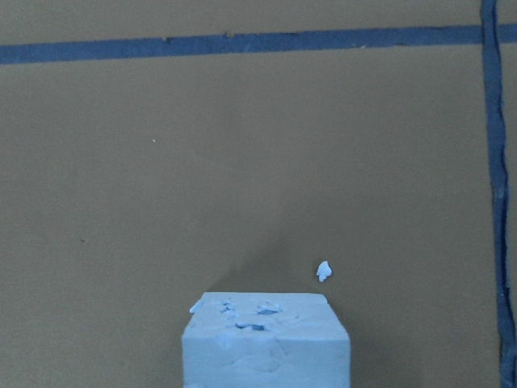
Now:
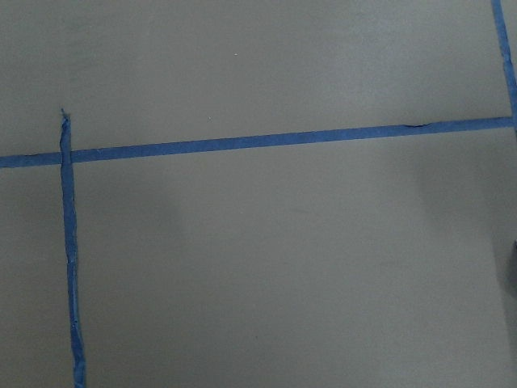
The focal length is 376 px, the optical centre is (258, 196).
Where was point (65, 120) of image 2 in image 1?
out of view
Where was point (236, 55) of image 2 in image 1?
out of view
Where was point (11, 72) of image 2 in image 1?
out of view
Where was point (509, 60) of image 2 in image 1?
out of view
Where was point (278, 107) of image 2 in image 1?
out of view
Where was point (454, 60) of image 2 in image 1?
out of view
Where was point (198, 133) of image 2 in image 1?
out of view
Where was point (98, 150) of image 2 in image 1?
out of view
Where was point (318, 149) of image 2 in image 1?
out of view
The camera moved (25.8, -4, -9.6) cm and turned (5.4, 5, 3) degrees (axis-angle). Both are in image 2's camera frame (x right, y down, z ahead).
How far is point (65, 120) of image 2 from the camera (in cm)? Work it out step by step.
Match in image 1: out of view, so can't triangulate
Estimated depth ≈ 31.2 cm
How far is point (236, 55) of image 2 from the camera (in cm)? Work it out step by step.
Match in image 1: out of view, so can't triangulate
Estimated depth ≈ 33.0 cm
